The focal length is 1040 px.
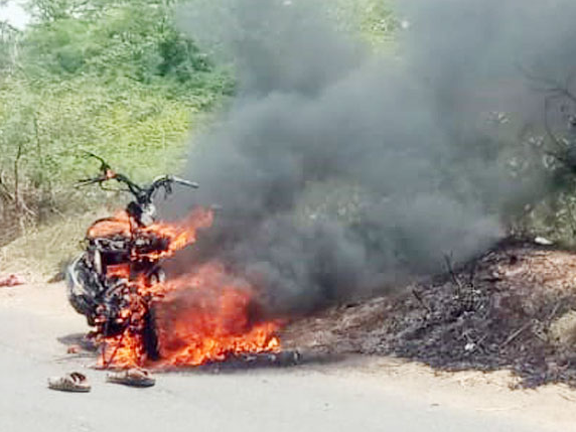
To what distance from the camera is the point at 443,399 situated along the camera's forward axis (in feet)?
22.1

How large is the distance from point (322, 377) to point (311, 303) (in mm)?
2025

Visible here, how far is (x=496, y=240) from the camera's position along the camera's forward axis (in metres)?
9.41

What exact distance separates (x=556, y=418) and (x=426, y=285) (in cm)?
293

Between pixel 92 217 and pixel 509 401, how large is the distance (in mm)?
9549

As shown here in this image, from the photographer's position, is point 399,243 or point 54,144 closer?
point 399,243

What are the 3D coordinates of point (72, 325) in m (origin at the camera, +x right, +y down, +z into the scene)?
(-2.03, 1.03, 9.82)

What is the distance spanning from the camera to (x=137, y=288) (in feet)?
26.0

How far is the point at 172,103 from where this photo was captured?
1801 centimetres

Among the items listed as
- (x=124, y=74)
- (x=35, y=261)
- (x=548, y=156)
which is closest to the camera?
(x=548, y=156)

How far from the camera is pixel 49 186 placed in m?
16.0

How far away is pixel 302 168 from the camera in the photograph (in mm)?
9957

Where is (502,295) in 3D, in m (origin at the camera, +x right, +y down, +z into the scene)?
(1.71, 0.63, 8.23)

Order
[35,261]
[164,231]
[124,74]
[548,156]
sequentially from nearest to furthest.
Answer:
[164,231], [548,156], [35,261], [124,74]

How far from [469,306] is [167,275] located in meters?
2.47

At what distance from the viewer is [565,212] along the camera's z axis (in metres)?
9.63

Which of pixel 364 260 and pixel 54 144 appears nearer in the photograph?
pixel 364 260

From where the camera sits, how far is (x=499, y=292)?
830 cm

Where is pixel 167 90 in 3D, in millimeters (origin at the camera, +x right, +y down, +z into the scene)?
(-2177, -2278, 18810)

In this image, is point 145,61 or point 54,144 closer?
point 54,144

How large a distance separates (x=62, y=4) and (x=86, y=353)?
15078 millimetres

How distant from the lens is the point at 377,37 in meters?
12.4

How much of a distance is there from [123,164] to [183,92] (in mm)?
3808
